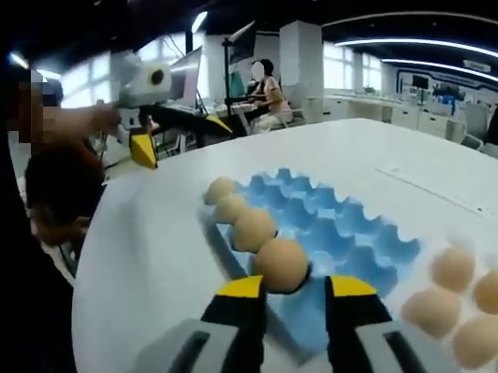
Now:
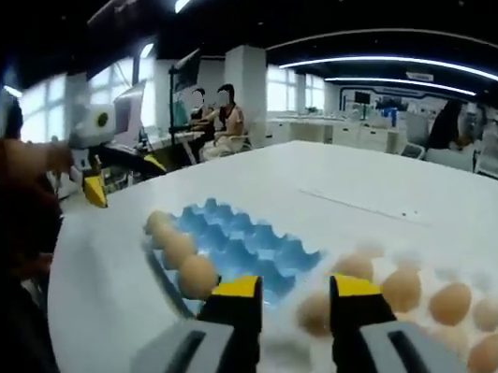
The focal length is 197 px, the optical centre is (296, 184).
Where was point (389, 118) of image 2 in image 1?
[449, 106]
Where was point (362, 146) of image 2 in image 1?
[424, 131]
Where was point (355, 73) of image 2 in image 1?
[412, 56]
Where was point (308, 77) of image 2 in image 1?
[365, 56]
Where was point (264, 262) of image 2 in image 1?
[362, 248]
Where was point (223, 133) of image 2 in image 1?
[278, 106]
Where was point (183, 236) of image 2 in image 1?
[256, 209]
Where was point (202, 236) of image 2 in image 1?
[280, 210]
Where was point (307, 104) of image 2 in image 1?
[364, 83]
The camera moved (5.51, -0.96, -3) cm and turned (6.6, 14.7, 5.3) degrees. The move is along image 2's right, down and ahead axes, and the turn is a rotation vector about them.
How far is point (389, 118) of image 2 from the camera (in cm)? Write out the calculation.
In image 1: (449, 106)
Lens distortion: too large to triangulate
Estimated depth ≈ 240.5 cm
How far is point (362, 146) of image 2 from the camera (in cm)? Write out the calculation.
In image 1: (424, 131)
Lens distortion: too large to triangulate
Estimated depth ≈ 250.9 cm
